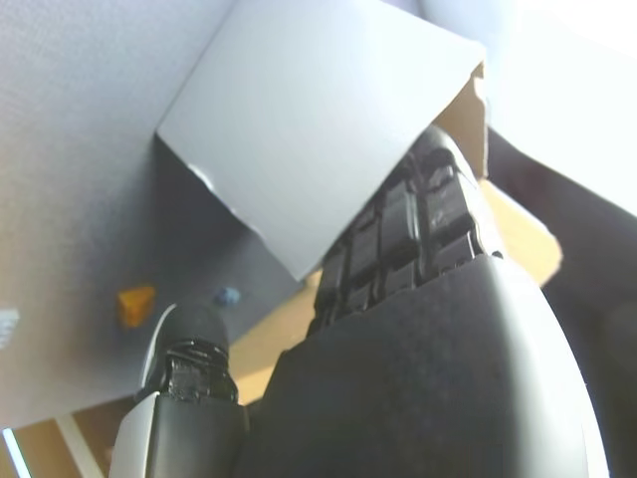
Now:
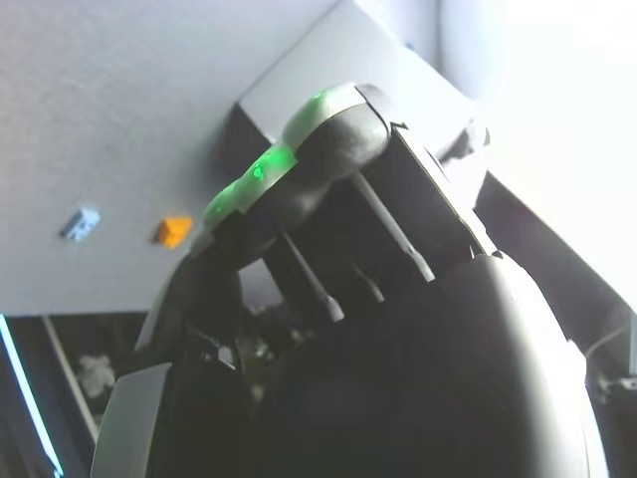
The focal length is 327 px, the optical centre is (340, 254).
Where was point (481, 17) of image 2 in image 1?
out of view
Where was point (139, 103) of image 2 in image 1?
[6, 162]
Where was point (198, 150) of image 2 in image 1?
[126, 205]
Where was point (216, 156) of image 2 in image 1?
[155, 207]
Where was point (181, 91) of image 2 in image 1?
[63, 133]
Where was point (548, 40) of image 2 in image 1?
out of view
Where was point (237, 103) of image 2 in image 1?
[155, 131]
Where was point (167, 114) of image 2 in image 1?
[56, 168]
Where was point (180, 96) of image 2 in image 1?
[64, 140]
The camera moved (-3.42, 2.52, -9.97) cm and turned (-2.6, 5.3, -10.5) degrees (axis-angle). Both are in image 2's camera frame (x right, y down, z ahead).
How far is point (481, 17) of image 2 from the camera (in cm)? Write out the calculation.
In image 1: out of view, so can't triangulate
Estimated depth ≈ 35.6 cm
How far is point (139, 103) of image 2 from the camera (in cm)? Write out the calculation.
In image 1: (6, 162)
Lens distortion: too large to triangulate
Estimated depth ≈ 26.2 cm
